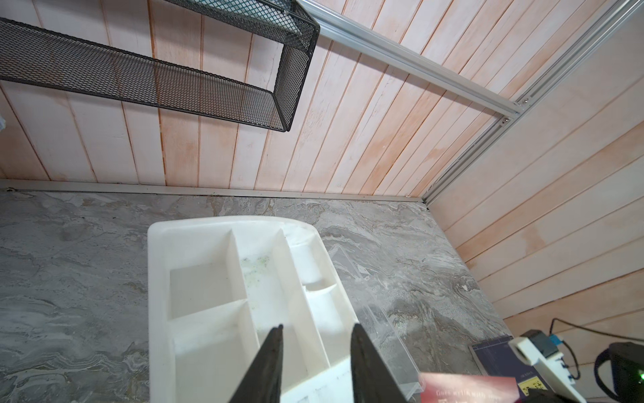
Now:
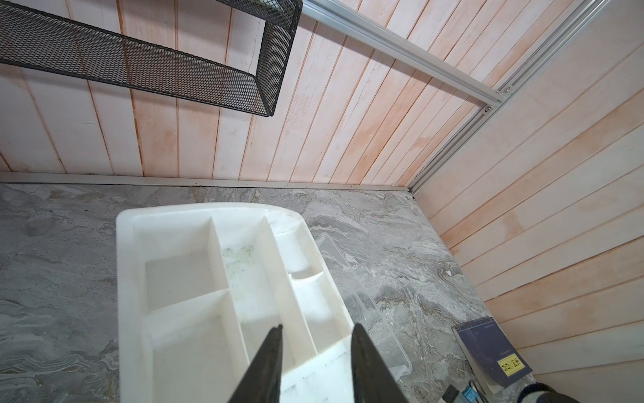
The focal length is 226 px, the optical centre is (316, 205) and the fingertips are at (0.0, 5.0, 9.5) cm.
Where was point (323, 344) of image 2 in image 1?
[336, 356]
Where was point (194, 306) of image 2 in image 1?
[215, 315]
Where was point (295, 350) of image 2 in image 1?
[308, 361]
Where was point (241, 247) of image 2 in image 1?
[257, 258]
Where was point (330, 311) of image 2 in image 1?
[342, 323]
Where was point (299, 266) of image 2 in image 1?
[313, 278]
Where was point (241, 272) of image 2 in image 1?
[257, 282]
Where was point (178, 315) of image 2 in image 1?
[199, 322]
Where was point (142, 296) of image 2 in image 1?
[168, 303]
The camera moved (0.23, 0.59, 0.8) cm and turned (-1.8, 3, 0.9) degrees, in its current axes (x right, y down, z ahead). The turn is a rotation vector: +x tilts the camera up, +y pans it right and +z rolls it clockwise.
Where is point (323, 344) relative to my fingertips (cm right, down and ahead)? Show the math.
Same point in image 1: (336, 356)
Lens distortion: small
With the camera's turn undone = (336, 356) rotated by (1.8, -3, -0.9) degrees = (326, 345)
Shift in x = 326 - 323 = 3 px, too small to triangulate
Estimated depth ≈ 21.6 cm
Right of the camera ≈ 0.7 cm
Down from the camera ≈ 12.3 cm
Offset = (right, down, depth) - fingertips = (0.7, 12.3, 21.6) - (0.0, 5.0, 9.5) = (0.7, 7.3, 12.1) cm
If I closed now, would that point be between the fingertips? no
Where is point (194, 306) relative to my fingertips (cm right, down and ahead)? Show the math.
Same point in image 1: (215, 315)
Lens distortion: small, but non-square pixels can throw off triangulation
Estimated depth ≈ 15.7 cm
Right of the camera ≈ -8.4 cm
Down from the camera ≈ 6.5 cm
Offset = (right, down, depth) - fingertips = (-8.4, 6.5, 15.7) - (0.0, 5.0, 9.5) = (-8.4, 1.5, 6.2) cm
If I closed now, would that point be between the fingertips? no
